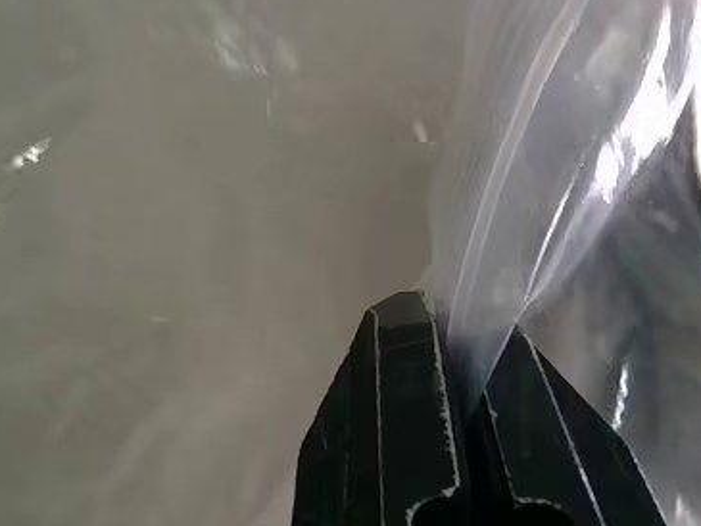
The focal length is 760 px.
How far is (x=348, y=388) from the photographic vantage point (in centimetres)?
7.5

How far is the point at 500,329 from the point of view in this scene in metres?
0.082

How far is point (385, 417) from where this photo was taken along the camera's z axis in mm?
70

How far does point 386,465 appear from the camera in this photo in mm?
65

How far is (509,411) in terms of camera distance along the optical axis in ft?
0.239

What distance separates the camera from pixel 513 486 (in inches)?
2.55

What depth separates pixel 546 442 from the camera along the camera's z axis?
70 mm

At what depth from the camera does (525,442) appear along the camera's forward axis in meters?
0.070

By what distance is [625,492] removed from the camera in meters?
0.065
